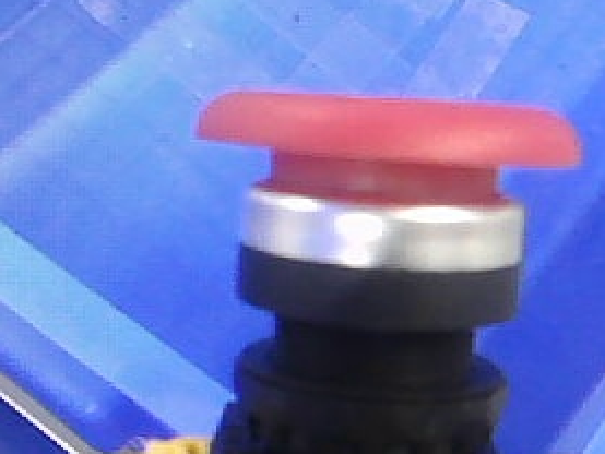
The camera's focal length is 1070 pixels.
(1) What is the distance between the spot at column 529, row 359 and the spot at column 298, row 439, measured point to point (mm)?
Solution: 335
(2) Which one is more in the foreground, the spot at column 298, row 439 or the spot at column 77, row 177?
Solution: spot at column 298, row 439
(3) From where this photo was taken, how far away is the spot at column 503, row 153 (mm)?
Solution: 102
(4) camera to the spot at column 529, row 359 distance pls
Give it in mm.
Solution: 428
